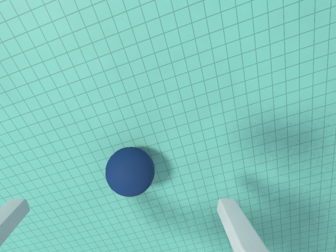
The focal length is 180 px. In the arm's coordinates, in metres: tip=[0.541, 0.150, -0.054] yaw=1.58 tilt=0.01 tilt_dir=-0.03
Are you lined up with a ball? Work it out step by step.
Ball: pixel (130, 171)
Going straight down, the gripper lands at: (129, 177)
Error right in the picture ≈ 0.001 m
Error up in the picture ≈ 0.003 m
Picture right, in the arm's axes = (cos(yaw), sin(yaw)) = (cos(1.58), sin(1.58)) = (-0.009, 1.000)
Picture up, in the arm's axes = (-sin(yaw), cos(yaw)) = (-1.000, -0.009)
Move = error right × picture right + error up × picture up = 0.001 × (-0.009, 1.000) + 0.003 × (-1.000, -0.009) = (-0.003, 0.001) m
Goal = tip + move = (0.541, 0.150) + (-0.003, 0.001) = (0.538, 0.151) m
Length of the move = √((-0.003)² + 0.001²) = 0.003 m
Lined up (within 0.02 m)? 0.003 < 0.02, so yes
